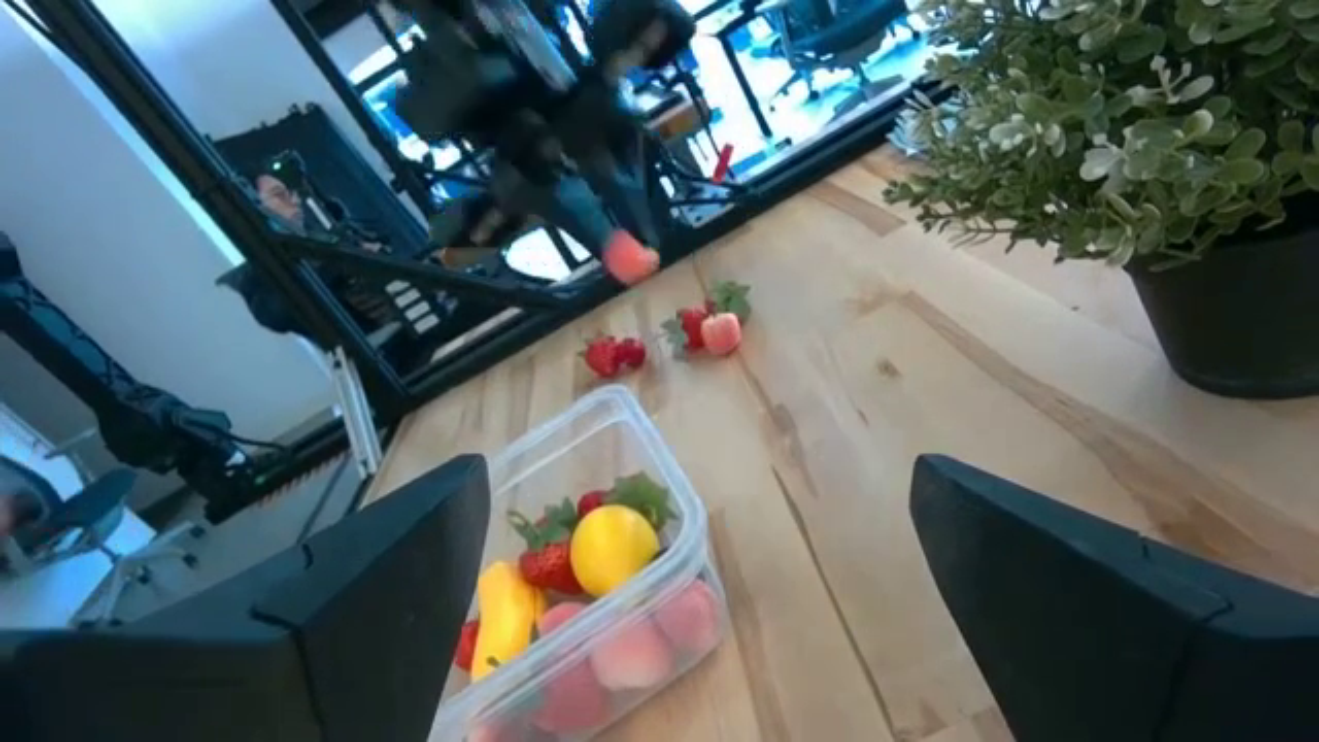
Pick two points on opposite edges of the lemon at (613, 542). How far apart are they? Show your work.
Physical span ≈ 4.3 cm
Endpoints: (573, 571), (645, 520)
Span in the image = √((645 - 573)² + (571 - 520)²) = 88 px
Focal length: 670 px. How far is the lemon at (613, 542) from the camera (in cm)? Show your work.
Distance = focal length · physical span / span in the image = 670 · 4.3 / 88 = 32.7 cm
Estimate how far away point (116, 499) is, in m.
3.383
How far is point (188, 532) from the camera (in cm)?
345.0
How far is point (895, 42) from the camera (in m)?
3.435
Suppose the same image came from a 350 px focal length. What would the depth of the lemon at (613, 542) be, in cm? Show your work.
Distance = focal length · physical span / span in the image = 350 · 4.3 / 88 = 17.1 cm
